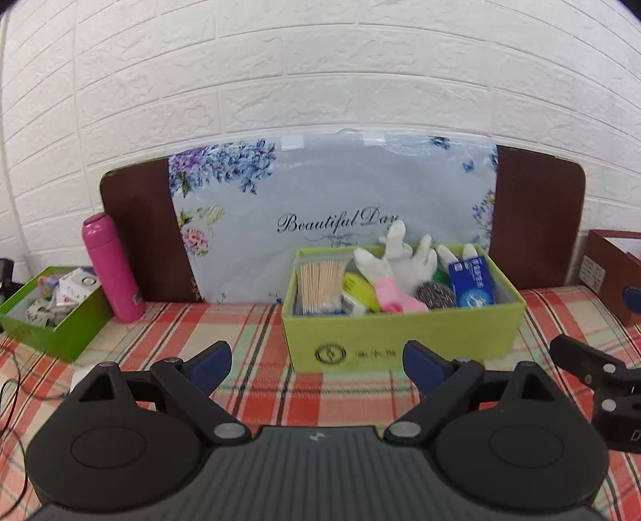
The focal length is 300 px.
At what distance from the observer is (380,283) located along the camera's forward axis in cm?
33.8

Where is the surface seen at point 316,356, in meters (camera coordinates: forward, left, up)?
(0.326, 0.000, -0.097)

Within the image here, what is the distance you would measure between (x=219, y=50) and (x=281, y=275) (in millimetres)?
360

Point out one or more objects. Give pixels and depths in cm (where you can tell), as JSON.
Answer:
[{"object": "pink bottle", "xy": [111, 269], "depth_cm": 41.0}, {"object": "blue carton", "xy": [470, 283], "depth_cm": 35.1}, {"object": "red-and-green plaid cloth", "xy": [256, 329], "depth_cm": 41.9}, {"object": "pink cuff", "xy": [395, 295], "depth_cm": 32.0}, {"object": "steel wool scrubber", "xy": [434, 295], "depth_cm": 33.5}, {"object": "lime-green box", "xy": [400, 341]}]

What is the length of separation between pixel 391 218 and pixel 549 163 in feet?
0.953

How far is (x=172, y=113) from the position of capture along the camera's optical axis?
0.368 metres

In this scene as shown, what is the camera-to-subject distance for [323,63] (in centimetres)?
33.1

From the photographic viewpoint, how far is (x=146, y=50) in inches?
12.31

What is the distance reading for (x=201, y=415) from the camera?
0.214 ft

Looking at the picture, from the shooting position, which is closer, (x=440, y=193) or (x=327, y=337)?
(x=327, y=337)

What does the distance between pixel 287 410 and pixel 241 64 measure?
447mm

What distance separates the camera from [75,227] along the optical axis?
0.466 metres

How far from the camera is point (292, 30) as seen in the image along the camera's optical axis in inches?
12.11

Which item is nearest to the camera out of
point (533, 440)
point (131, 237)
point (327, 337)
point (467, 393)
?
point (533, 440)

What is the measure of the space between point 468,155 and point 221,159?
1.136 ft

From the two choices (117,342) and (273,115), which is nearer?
(273,115)

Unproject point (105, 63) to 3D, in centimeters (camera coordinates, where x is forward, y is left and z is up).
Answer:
(31.4, 35.7, 35.3)

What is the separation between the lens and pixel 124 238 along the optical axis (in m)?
0.452
